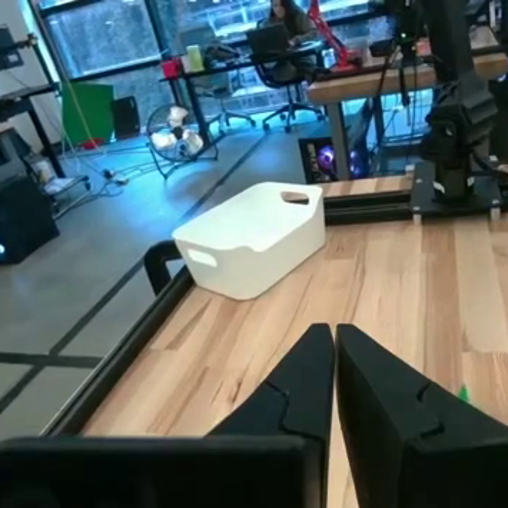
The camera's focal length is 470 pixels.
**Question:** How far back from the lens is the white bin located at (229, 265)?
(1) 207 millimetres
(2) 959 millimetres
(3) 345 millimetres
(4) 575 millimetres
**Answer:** (4) 575 millimetres

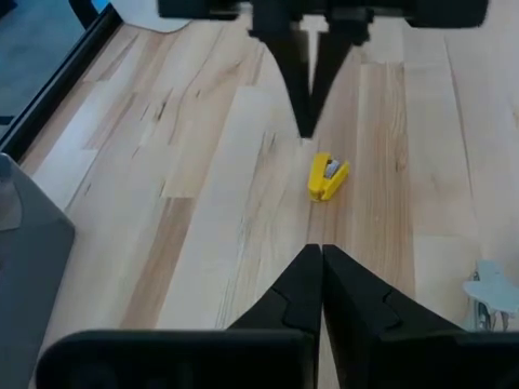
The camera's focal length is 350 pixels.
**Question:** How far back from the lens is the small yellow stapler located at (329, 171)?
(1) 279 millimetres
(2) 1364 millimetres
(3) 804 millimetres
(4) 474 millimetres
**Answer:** (1) 279 millimetres

